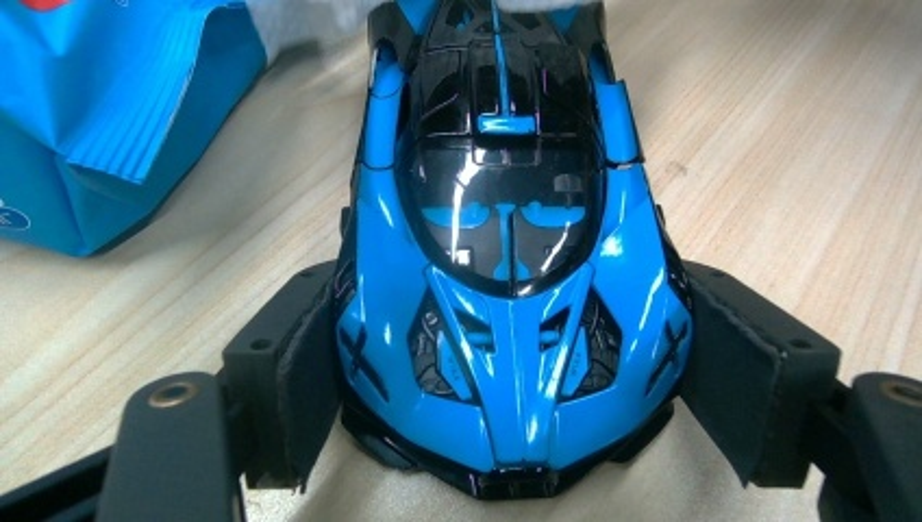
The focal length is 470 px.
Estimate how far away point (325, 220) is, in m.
0.12
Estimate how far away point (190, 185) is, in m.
0.13
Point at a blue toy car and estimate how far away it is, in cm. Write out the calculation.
Position in the image: (514, 296)
Opposite edges: (342, 249), (673, 249)
Size in the image = 673 - 342 = 331 px
Actual size ≈ 6.3 cm
Depth = focal length · actual size / size in the image = 470 · 6.3 / 331 = 8.9 cm
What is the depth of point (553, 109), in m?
0.10
